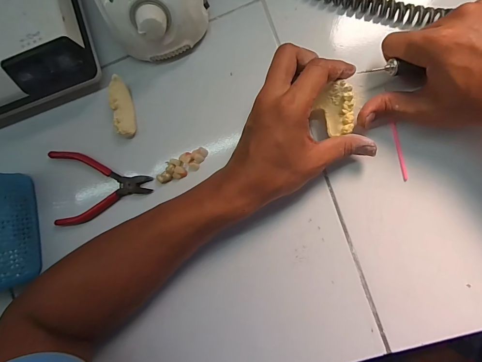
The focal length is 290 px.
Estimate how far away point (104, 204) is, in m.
0.323
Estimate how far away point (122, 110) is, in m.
0.317
